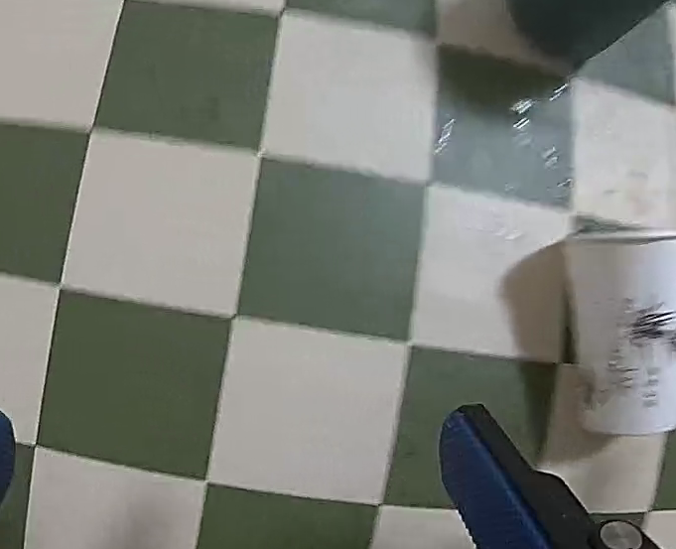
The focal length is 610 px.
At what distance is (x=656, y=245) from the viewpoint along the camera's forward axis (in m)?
0.23

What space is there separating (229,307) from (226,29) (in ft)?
0.45

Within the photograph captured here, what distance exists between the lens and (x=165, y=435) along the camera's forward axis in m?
0.26

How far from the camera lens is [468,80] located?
29.8 cm

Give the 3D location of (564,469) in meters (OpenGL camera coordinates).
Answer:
(0.119, -0.099, -0.288)

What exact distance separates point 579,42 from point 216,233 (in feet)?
0.68

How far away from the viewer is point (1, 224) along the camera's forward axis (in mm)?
253

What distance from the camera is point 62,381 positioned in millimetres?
252

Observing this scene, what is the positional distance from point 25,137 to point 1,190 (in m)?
0.03

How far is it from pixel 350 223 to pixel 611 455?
187 millimetres

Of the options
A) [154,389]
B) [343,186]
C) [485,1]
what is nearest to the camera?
[154,389]

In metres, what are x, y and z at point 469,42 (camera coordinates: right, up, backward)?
(0.073, 0.120, -0.300)

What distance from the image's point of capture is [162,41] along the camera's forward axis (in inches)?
10.79

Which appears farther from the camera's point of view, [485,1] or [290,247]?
[485,1]

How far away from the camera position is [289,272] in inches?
10.78

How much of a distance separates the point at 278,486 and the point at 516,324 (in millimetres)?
136

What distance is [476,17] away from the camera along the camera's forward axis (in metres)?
0.30

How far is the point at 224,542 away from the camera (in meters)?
0.26

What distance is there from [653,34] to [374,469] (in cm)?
30.2

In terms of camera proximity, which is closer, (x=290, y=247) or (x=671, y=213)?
(x=290, y=247)

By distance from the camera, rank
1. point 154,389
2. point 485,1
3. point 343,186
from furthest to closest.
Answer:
point 485,1 → point 343,186 → point 154,389

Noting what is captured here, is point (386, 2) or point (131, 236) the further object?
point (386, 2)

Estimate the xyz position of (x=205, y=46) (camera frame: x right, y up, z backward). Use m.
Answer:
(-0.062, 0.112, -0.277)
